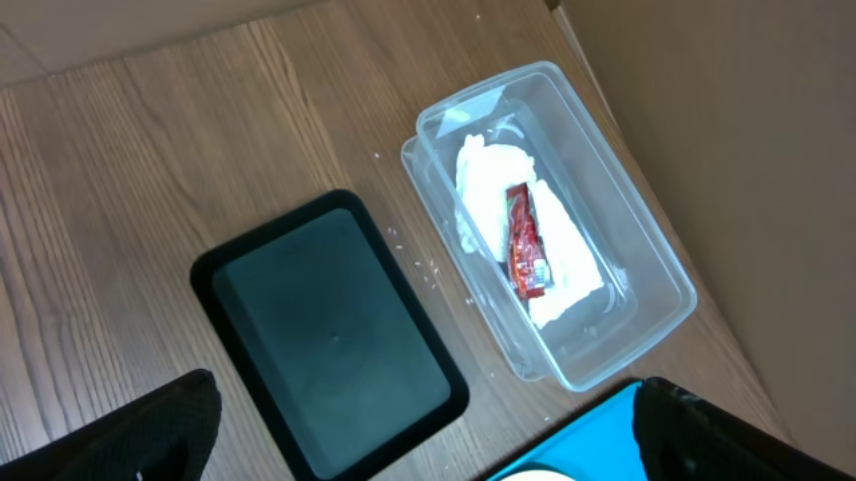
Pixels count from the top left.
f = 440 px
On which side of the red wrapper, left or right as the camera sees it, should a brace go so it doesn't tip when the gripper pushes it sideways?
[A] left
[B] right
[B]

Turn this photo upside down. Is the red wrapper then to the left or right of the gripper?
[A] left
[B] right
[A]

